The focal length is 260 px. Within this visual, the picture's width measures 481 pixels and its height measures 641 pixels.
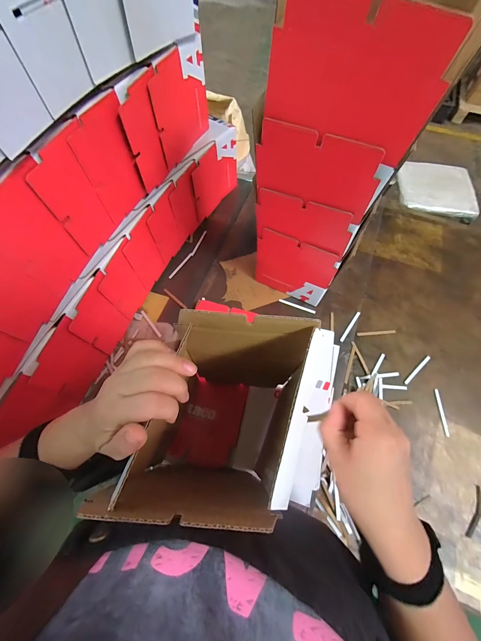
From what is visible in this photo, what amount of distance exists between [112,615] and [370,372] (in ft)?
1.842

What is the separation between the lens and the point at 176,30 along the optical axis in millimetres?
434

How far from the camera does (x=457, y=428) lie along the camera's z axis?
0.524 metres

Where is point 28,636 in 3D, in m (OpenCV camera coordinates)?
(-0.114, 0.170, 0.138)

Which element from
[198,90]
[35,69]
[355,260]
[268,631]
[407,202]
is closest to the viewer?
[268,631]

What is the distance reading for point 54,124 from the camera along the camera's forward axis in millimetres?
329

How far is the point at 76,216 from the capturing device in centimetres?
41.1

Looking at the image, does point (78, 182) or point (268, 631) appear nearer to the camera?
point (268, 631)

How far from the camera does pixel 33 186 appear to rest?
33.5 centimetres

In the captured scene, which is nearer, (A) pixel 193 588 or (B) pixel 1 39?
(A) pixel 193 588

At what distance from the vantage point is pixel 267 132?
1.087 ft

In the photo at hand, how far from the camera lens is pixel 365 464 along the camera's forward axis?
0.213 meters

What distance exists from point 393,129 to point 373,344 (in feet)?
1.484

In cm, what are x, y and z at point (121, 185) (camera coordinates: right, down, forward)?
(-21.7, -24.6, 46.6)

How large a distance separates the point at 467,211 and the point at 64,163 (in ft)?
4.420

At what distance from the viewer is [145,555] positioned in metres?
0.173

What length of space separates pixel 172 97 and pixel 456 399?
33.16 inches

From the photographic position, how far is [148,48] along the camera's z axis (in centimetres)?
39.6

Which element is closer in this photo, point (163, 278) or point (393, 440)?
point (393, 440)

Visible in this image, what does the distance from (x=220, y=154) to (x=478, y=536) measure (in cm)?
96.5

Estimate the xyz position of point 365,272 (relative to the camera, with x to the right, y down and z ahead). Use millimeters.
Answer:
(332, -127, 683)

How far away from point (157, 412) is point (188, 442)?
351mm

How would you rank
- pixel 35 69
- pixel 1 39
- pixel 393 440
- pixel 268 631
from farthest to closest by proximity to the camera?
pixel 35 69
pixel 1 39
pixel 393 440
pixel 268 631
